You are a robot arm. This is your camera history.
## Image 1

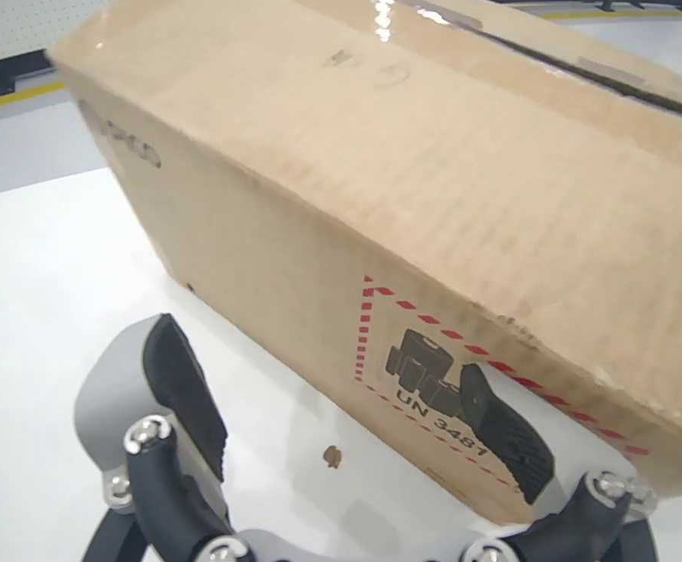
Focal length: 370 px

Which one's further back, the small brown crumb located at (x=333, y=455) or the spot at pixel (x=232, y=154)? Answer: the small brown crumb located at (x=333, y=455)
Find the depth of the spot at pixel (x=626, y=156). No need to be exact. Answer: 122 millimeters
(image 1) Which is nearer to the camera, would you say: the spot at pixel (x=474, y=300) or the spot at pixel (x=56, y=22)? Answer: the spot at pixel (x=474, y=300)
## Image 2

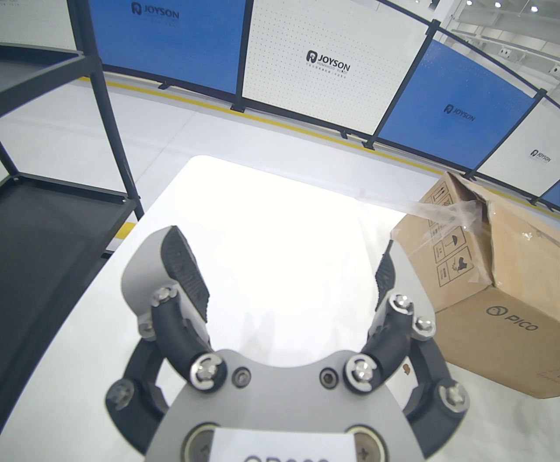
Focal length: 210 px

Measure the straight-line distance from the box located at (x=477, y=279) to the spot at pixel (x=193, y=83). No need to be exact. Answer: 2487 millimeters
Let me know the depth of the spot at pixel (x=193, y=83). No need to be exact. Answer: 1914 millimeters
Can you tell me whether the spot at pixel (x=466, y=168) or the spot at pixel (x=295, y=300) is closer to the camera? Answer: the spot at pixel (x=295, y=300)
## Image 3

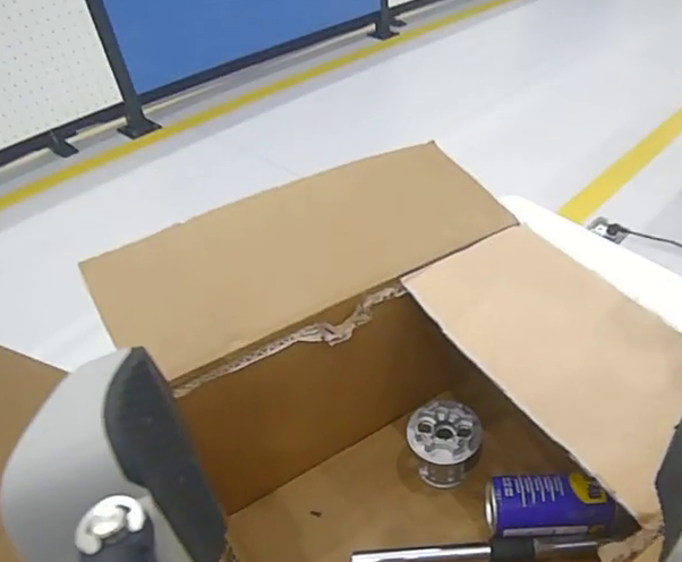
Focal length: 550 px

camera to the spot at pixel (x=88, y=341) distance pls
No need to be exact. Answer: 1534 millimeters
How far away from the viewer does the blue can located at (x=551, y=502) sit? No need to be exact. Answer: 355 millimeters
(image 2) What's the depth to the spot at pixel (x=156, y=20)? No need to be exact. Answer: 1530 millimeters
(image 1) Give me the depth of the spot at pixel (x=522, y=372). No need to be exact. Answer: 97 millimeters
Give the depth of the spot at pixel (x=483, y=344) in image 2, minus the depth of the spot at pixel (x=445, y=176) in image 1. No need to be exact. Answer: 122 millimeters
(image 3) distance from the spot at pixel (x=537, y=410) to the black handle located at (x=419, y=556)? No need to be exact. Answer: 154 millimeters
